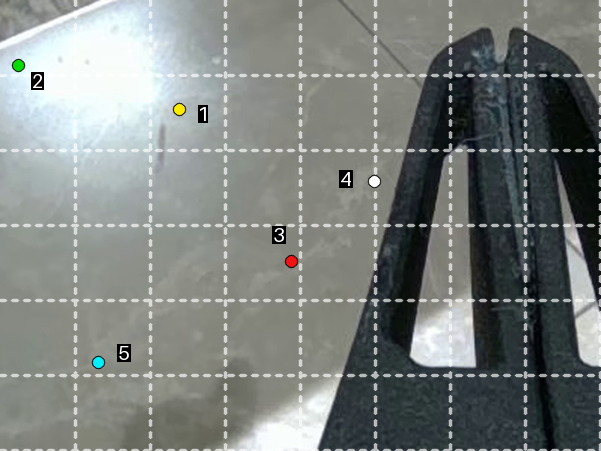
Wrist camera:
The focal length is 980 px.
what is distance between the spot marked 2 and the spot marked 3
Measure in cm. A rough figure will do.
39
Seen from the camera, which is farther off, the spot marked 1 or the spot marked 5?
spot marked 1
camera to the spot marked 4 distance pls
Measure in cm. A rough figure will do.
97
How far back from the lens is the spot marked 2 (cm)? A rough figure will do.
108
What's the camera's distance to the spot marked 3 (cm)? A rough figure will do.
92
